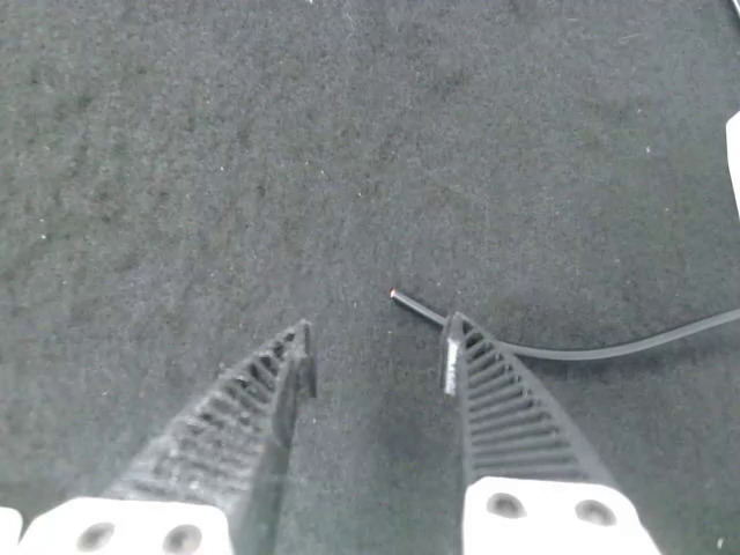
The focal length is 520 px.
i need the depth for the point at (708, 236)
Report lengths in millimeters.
166 mm.

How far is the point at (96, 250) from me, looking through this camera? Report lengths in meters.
0.163 m.

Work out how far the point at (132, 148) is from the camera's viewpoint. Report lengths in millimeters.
171 mm.

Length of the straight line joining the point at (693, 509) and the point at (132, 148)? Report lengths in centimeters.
20.0 cm.

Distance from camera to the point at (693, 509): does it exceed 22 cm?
Nope.

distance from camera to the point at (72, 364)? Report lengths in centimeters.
15.6 cm.

